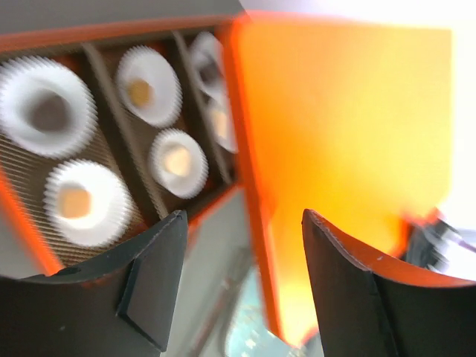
Q1. Scanning the image like a line of English text, which would you come to first, the lid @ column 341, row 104 or the white paper cup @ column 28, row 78?
A1. The white paper cup.

Q2. If the image is cropped to the columns between its right edge and the lid's center, is the white paper cup's center inside the crop?
A2. No.

